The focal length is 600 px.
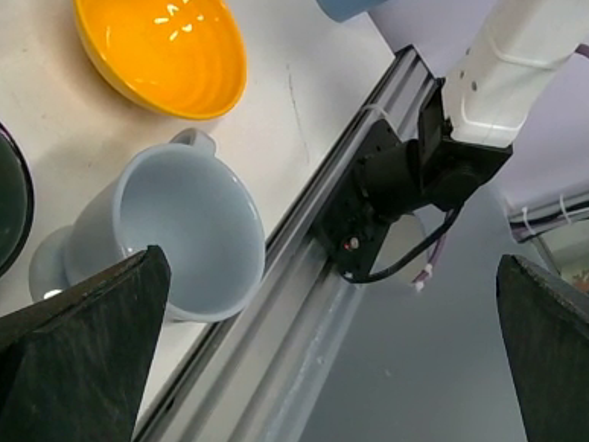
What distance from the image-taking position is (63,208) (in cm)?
34.6

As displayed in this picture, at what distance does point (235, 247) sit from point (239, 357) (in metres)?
0.12

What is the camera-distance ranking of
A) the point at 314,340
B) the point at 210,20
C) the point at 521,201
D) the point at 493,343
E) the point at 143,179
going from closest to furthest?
the point at 143,179
the point at 210,20
the point at 314,340
the point at 493,343
the point at 521,201

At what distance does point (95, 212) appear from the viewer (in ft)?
0.90

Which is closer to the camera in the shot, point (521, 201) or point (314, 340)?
point (314, 340)

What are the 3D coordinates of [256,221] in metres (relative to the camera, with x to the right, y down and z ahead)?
(-0.019, 0.000, 0.313)

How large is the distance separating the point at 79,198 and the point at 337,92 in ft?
1.04

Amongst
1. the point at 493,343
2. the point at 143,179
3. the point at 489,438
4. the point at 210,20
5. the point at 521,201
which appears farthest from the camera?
the point at 521,201

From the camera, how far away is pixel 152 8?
411 mm

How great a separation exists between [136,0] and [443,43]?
18.29 inches

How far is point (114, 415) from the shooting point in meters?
0.12

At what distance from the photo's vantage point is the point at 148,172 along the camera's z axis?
29.2cm

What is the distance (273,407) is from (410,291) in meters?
0.22

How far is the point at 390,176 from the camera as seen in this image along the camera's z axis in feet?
1.72

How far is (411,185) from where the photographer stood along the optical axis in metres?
0.51

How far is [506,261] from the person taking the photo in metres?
0.14

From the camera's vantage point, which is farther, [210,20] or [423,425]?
[423,425]

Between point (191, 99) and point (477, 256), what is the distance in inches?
17.29

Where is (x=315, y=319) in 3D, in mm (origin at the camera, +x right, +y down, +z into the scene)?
(17, 76, 467)

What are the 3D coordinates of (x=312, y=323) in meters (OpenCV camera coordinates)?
(0.015, 0.079, 0.463)

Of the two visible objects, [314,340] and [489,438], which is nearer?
[314,340]

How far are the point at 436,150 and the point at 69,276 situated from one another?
282mm

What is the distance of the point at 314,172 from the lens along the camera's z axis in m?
0.53
